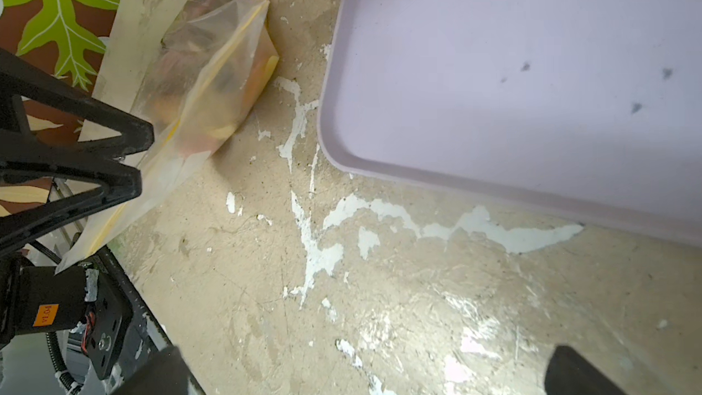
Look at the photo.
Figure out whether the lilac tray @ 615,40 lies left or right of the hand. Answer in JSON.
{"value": "right"}

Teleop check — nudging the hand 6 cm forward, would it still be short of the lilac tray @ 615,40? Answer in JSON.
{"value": true}

